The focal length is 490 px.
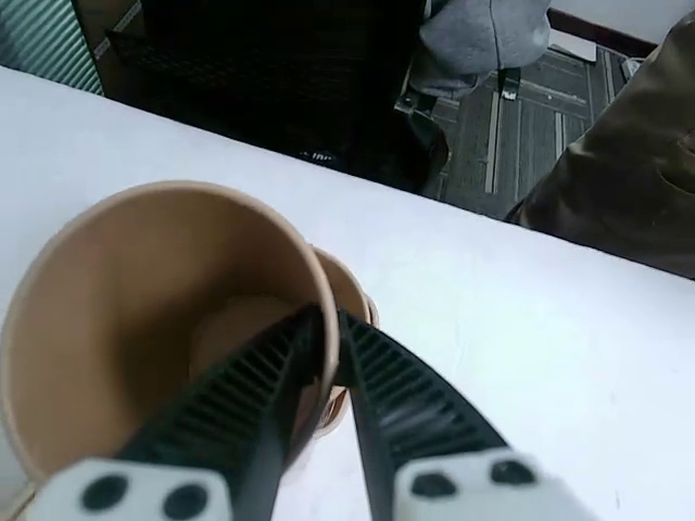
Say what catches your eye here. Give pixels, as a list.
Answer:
- paper cup [119,292]

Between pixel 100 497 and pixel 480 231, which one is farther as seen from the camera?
pixel 480 231

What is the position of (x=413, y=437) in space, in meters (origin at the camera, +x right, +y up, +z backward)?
(0.010, -0.032, -0.089)

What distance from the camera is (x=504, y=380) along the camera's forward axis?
0.399 meters

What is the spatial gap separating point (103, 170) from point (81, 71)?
0.836m

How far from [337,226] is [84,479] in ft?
1.273

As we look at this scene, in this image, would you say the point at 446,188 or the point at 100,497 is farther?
the point at 446,188

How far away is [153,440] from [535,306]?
0.410 m

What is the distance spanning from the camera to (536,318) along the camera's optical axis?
0.440m

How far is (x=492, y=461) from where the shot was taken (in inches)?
3.17

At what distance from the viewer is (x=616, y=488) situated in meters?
0.371

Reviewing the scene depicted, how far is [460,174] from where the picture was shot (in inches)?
63.32

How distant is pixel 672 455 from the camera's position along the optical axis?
1.292 feet

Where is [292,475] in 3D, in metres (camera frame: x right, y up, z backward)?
(-0.045, -0.147, -0.335)

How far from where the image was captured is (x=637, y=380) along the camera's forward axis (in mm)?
425

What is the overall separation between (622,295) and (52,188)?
527mm

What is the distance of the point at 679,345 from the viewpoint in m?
0.452

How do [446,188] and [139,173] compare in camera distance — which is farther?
[446,188]
